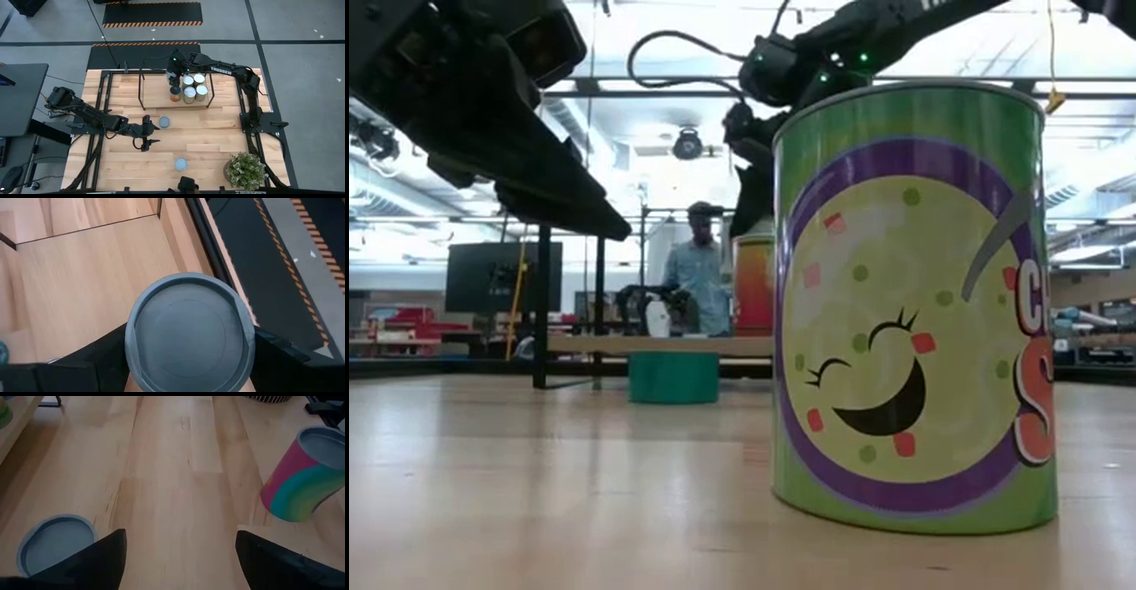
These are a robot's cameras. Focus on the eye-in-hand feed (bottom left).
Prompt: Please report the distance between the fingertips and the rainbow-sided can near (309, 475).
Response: about 0.150 meters

